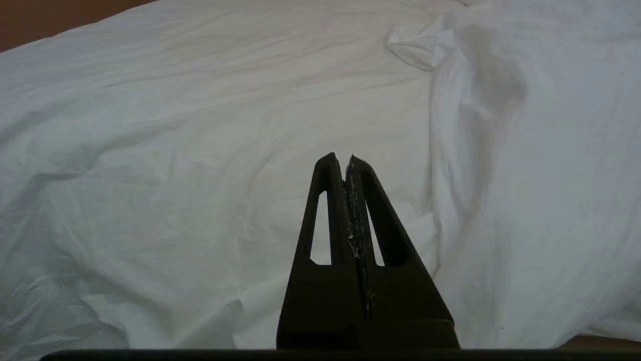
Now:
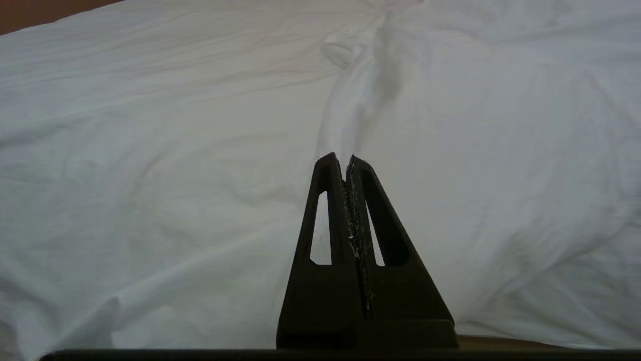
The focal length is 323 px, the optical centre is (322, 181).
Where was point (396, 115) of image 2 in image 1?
[526, 116]
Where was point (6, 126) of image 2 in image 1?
[108, 128]
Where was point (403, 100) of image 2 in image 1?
[531, 101]
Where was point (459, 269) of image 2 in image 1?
[609, 267]
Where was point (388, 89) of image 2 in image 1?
[507, 90]
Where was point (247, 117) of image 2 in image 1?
[350, 118]
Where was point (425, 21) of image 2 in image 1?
[496, 22]
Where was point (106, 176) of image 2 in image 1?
[216, 178]
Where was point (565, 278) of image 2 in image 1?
out of view
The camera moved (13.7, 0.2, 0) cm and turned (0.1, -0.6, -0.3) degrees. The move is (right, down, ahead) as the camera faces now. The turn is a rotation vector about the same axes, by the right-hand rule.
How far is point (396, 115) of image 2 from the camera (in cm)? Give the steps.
Same point in image 1: (526, 116)
Lens distortion: small
Without the rotation = (526, 116) rotated by (-0.1, 0.6, 0.3) degrees = (531, 117)
Shift in x = 531 - 396 = 135 px
Pixels from centre = 531 - 322 = 209 px
Depth = (focal length · move right - pixels from centre · move ahead) / shift = (323 · 13.7 - 209 · 0) / 135 = (4425.1 - 0) / 135 = 4425.1 / 135 = 32.8 cm
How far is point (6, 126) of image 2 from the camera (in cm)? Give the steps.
Same point in image 1: (108, 128)
Lens distortion: small
Without the rotation = (108, 128) rotated by (-0.1, 0.6, 0.3) degrees = (113, 128)
Shift in x = 113 - 6 = 107 px
Pixels from centre = 113 - 322 = -209 px
Depth = (focal length · move right - pixels from centre · move ahead) / shift = (323 · 13.7 - (-209) · 0) / 107 = (4425.1 - 0) / 107 = 4425.1 / 107 = 41.4 cm
